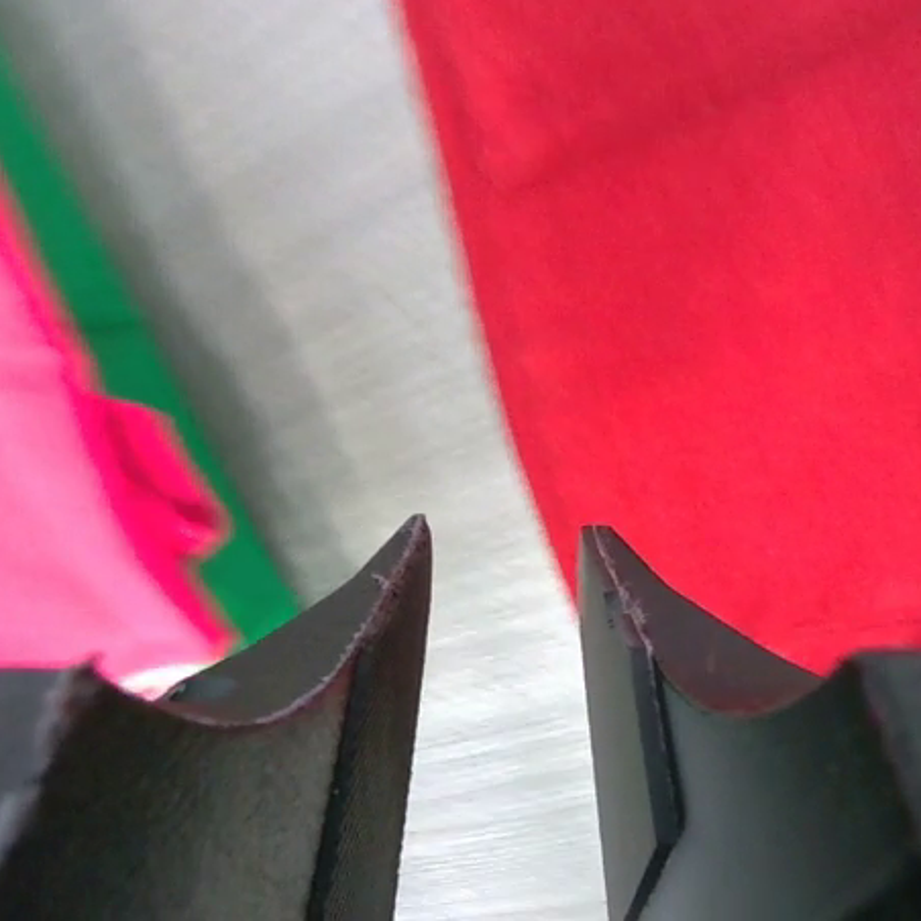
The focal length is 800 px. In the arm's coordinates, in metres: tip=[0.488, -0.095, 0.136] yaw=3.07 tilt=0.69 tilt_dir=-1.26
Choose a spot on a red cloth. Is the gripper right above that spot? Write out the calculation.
Red cloth: at (818, 212)
Where the gripper would land: (621, 405)
Gap right in the picture ≈ 0.056 m
Gap up in the picture ≈ 0.061 m
Picture right, in the arm's axes = (cos(yaw), sin(yaw)) = (cos(3.07), sin(3.07)) = (-0.997, 0.072)
Picture up, in the arm's axes = (-sin(yaw), cos(yaw)) = (-0.072, -0.997)
Move = gap right × picture right + gap up × picture up = 0.056 × (-0.997, 0.072) + 0.061 × (-0.072, -0.997) = (-0.060, -0.057) m
Target = tip + move = (0.488, -0.095) + (-0.060, -0.057) = (0.428, -0.152) m
Distance to move = √((-0.060)² + (-0.057)²) = 0.083 m
Lined up (within 0.02 m)? 0.083 ≥ 0.02, so no
